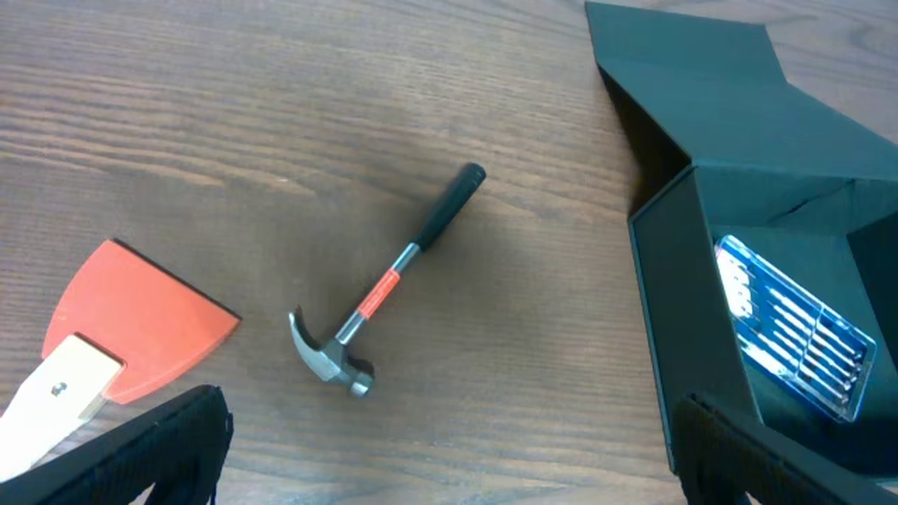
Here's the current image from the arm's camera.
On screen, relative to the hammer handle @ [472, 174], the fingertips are lower.
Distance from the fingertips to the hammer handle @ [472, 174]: 10.3 inches.
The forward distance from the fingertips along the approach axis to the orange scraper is 5.6 inches.
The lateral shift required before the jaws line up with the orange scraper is 7.1 inches to the left.
